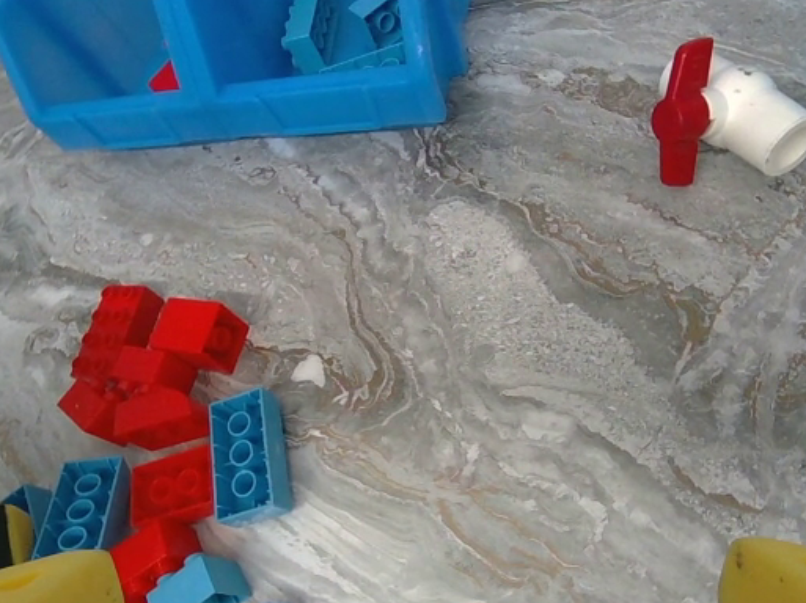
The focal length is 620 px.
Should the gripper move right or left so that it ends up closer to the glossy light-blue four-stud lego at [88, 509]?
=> left
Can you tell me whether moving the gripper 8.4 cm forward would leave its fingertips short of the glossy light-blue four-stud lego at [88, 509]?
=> yes
